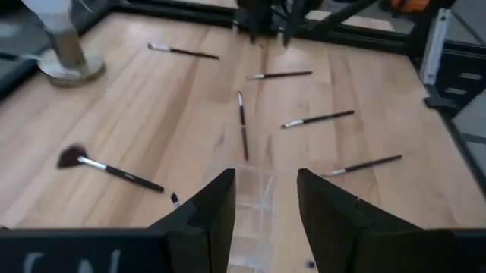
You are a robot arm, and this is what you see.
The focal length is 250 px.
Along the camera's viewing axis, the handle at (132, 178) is 12.2in out.
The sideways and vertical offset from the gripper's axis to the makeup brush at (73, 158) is 9.4in left and 3.1in down.
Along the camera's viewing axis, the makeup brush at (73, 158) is 12.7in out.
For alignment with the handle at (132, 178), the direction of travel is left.
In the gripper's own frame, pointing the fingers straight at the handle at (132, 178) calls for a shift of 6.0in left and 3.8in down.
